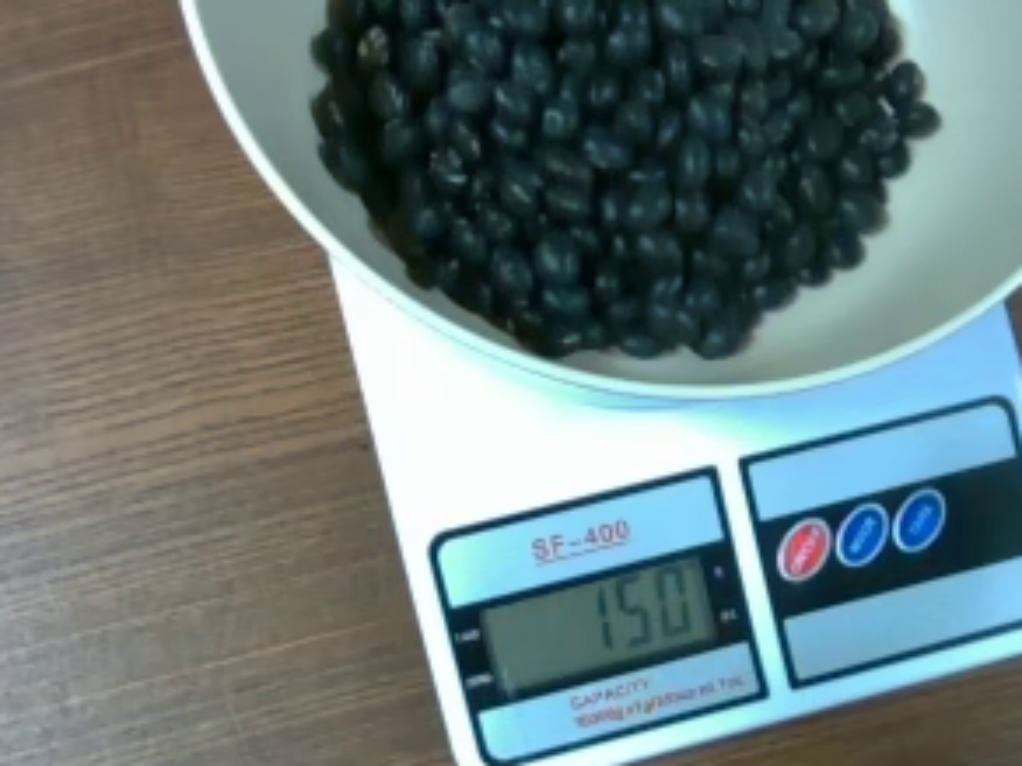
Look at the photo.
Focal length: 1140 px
To bring the scale @ (701, 564) to the horizontal middle of the image, push it to the left.
To get to the spot where the display @ (575, 631) is, the scale @ (701, 564) should go, by the camera's axes, 2.9 centimeters left, 1.5 centimeters down and 0.3 centimeters back.
